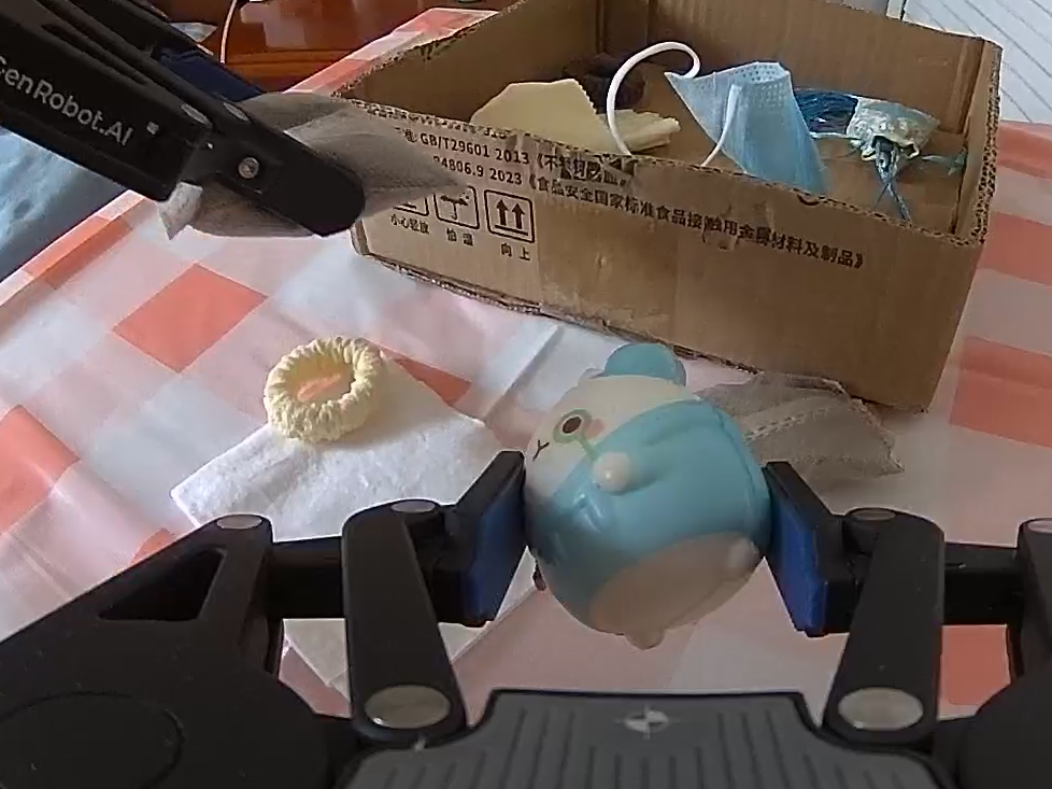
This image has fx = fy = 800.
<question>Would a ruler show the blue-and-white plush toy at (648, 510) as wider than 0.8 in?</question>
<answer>Yes</answer>
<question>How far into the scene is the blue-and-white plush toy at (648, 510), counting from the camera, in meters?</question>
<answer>Around 0.115 m</answer>
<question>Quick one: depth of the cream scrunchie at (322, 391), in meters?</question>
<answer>Around 0.264 m</answer>
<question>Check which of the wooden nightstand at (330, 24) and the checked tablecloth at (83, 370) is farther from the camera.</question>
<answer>The wooden nightstand</answer>
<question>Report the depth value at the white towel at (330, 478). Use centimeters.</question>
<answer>Around 24.1 cm</answer>
